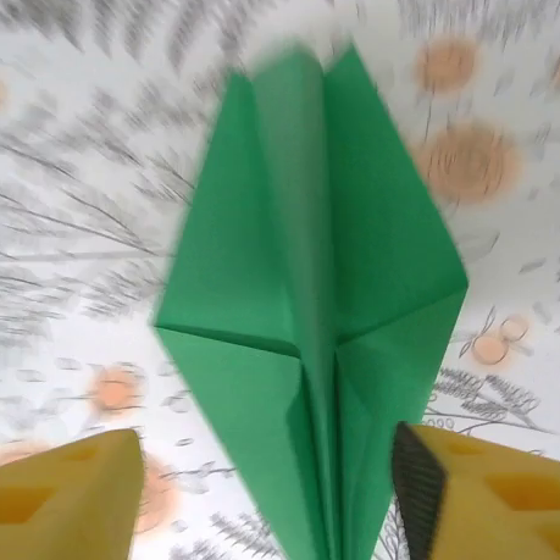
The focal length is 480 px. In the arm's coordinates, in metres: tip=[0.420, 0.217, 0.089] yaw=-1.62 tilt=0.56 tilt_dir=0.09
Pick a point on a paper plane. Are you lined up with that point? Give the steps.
Paper plane: pixel (310, 328)
Going straight down, the gripper lands at: (284, 403)
Gap right in the picture ≈ 0.009 m
Gap up in the picture ≈ 0.022 m
Picture right, in the arm's axes = (cos(yaw), sin(yaw)) = (cos(-1.62), sin(-1.62)) = (-0.049, -0.999)
Picture up, in the arm's axes = (-sin(yaw), cos(yaw)) = (0.999, -0.049)
Move = gap right · picture right + gap up · picture up = 0.009 · (-0.049, -0.999) + 0.022 · (0.999, -0.049) = (0.022, -0.010) m
Target = tip + move = (0.420, 0.217) + (0.022, -0.010) = (0.442, 0.207) m
Length of the move = √(0.022² + (-0.010)²) = 0.024 m
Lined up (within 0.02 m)? 0.024 ≥ 0.02, so no
